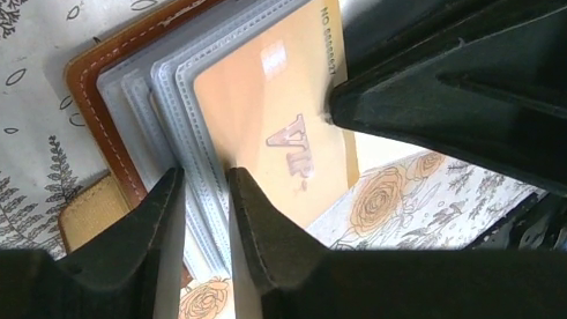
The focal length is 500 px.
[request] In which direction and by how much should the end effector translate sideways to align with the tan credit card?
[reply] Right 1.6 cm
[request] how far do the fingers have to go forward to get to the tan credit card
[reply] 1.5 cm
